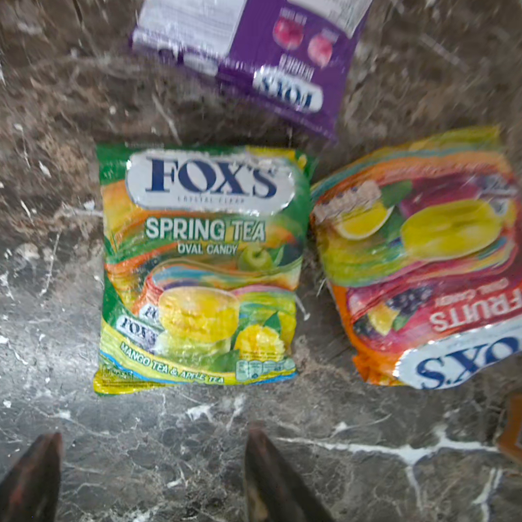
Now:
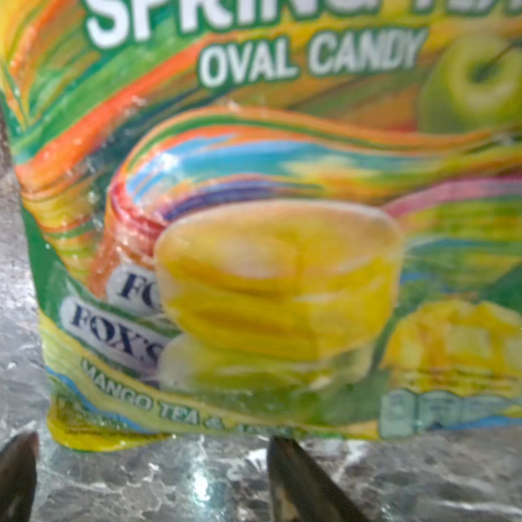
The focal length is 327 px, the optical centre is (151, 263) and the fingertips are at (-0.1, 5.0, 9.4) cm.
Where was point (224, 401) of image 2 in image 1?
[178, 360]
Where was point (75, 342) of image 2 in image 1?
[120, 335]
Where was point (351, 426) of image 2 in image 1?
[225, 373]
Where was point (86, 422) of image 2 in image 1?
[114, 378]
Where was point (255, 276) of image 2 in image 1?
[191, 310]
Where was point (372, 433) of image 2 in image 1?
[233, 378]
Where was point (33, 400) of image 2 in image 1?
[79, 377]
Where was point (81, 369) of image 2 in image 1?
[119, 348]
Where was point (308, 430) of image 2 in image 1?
[209, 375]
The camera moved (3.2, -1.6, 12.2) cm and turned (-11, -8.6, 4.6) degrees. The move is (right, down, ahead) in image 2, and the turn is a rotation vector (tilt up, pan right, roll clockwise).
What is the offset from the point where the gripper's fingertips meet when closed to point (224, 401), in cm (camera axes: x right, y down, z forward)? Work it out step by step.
Same point in image 1: (178, 360)
Lens distortion: small, but non-square pixels can throw off triangulation
Estimated depth ≈ 7.6 cm
Right of the camera ≈ 1.7 cm
Down from the camera ≈ 3.0 cm
From the fingertips = (right, down, depth) - fingertips = (1.7, 3.0, 7.6) - (-0.1, 5.0, 9.4) = (1.8, -2.0, -1.8) cm
Would closing now pinch that exact spot? no
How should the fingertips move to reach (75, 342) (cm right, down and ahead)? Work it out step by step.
Same point in image 1: (120, 335)
Lens distortion: small
Corrected for the turn = (120, 335) rotated by (11, 8.6, -4.6) degrees = (173, 271)
Disparity in x = 173 - 75 = 98 px
Pixels from centre = 173 - 151 = 22 px
Depth = (focal length × move right - pixels from centre × move ahead) / disparity = (327 × 3.2 - 22 × 12.2) / 98 = (1046.4 - 268.4) / 98 = 778 / 98 = 7.9 cm
Right of the camera = (x - centre x) × depth / focal length = (75 - 151) × 7.9 / 327 = -1.8 cm
Down from the camera = (y - centre y) × depth / focal length = (342 - 263) × 7.9 / 327 = 1.9 cm
From the fingertips = (right, down, depth) - fingertips = (-1.8, 1.9, 7.9) - (-0.1, 5.0, 9.4) = (-1.7, -3.1, -1.5) cm
Would closing now pinch that exact spot? no
